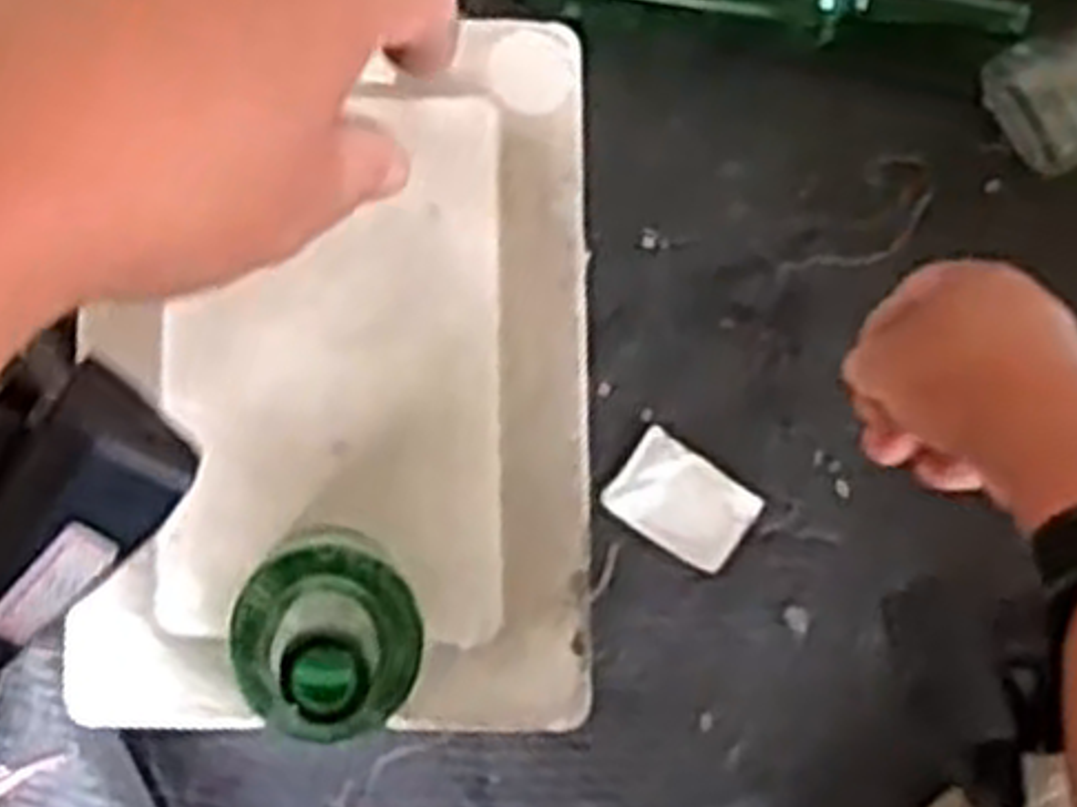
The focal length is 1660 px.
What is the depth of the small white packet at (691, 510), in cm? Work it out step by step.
Edge pixels: (623, 462), (742, 545)
Actual size ≈ 7.5 cm
Size in the image = √((742 − 623)² + (545 − 462)²) = 145 px
Distance = focal length × actual size / size in the image = 1660 × 7.5 / 145 = 85.9 cm
